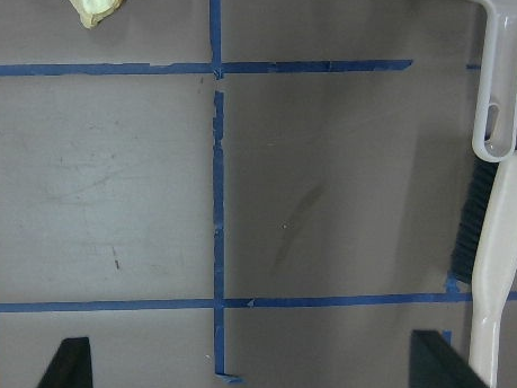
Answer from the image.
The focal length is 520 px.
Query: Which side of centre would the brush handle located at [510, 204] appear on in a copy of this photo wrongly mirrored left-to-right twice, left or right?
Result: right
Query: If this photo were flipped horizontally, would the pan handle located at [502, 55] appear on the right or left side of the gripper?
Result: left
